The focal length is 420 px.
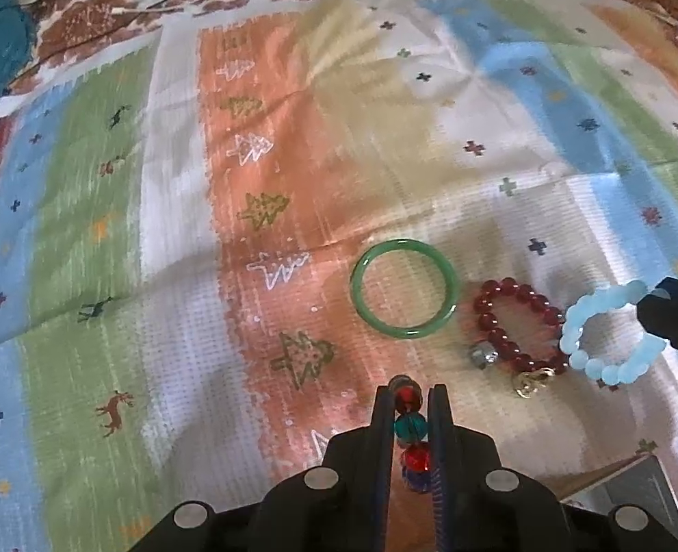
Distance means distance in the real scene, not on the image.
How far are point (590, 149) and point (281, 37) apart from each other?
14.75 inches

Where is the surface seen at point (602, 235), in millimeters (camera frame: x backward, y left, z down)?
(-298, -216, -36)

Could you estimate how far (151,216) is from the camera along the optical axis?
0.33 metres

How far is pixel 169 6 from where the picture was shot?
53.1cm

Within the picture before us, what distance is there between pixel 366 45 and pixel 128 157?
285 millimetres

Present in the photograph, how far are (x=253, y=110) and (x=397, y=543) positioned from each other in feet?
1.25

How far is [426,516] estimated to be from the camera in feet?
0.70

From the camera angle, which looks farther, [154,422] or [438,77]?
[438,77]

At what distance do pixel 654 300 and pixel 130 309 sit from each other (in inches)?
12.10

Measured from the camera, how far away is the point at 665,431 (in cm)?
20.8

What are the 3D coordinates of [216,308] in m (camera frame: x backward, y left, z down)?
(-0.274, 0.083, 0.021)

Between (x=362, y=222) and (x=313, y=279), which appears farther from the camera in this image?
(x=362, y=222)

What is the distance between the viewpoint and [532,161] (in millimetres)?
336

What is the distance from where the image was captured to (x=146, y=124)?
0.38 metres

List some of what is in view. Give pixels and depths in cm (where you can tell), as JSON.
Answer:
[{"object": "pale blue bead bracelet", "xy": [608, 333]}, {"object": "dark red bead bracelet", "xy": [516, 327]}, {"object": "green bangle", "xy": [404, 289]}, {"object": "striped blanket", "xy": [143, 203], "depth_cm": 33.2}]

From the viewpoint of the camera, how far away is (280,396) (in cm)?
25.0

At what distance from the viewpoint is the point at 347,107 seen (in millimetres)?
382

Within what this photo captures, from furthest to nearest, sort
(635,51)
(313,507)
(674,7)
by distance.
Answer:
(674,7), (635,51), (313,507)
